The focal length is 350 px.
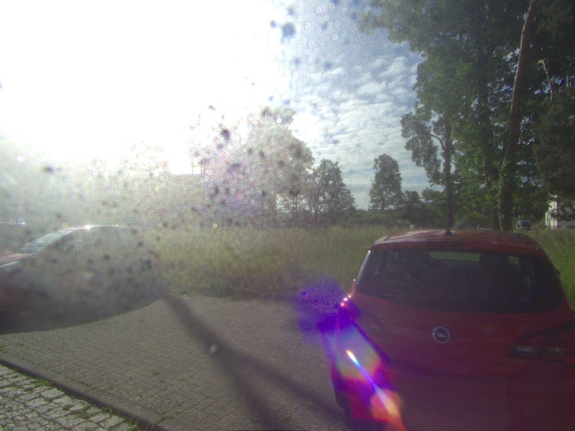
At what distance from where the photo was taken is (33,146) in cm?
6607

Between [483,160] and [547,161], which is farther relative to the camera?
[483,160]

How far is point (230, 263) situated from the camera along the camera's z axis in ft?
28.9

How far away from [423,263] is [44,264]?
659 cm

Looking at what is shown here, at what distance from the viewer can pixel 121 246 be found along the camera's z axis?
785cm

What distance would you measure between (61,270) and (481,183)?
28334mm

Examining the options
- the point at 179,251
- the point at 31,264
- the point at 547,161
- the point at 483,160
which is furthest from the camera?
the point at 483,160

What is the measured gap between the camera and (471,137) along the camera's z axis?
24607 mm

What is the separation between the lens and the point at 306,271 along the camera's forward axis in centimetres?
842

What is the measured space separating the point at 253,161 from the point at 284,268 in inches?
1762

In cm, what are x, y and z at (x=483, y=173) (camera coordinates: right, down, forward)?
(1449, -297, 2723)

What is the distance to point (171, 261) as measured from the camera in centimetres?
1002

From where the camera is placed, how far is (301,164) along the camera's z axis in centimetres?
5277

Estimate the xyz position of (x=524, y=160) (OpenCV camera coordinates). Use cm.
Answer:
(1422, -316, 2229)

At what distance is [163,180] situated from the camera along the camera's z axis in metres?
66.8

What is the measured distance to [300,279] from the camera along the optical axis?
7720mm

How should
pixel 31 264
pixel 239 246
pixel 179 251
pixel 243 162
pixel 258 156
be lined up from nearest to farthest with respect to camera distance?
pixel 31 264 < pixel 239 246 < pixel 179 251 < pixel 258 156 < pixel 243 162

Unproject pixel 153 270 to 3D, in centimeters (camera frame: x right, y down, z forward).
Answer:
(-335, 132, 861)

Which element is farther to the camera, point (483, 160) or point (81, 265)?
point (483, 160)

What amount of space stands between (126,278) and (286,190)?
44.2 meters

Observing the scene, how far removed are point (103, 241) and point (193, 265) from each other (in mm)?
2392

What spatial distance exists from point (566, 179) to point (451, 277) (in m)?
17.0

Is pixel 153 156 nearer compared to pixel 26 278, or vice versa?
pixel 26 278
